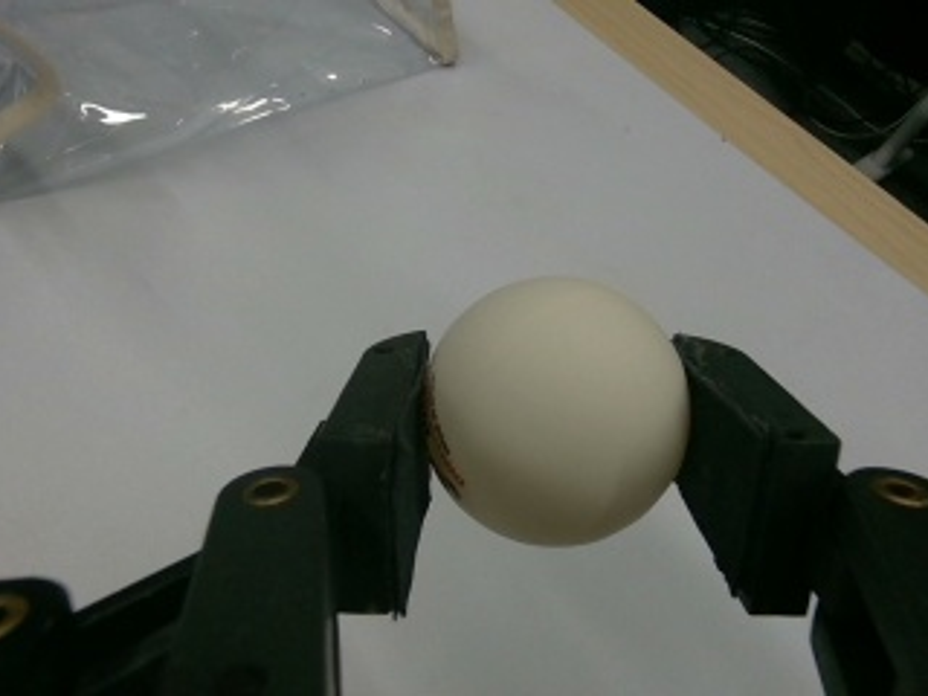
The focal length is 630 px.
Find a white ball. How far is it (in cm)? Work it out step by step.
Location: (555, 384)
Endpoints: (427, 411), (688, 411)
Apparent size = 688 - 427 = 261 px
Physical size ≈ 3.6 cm
Depth = focal length * physical size / apparent size = 630 * 3.6 / 261 = 8.7 cm
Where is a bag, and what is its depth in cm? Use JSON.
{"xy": [44, 91], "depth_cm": 22.1}
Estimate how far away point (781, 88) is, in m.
1.569
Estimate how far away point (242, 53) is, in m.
0.313
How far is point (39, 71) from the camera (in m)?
0.216
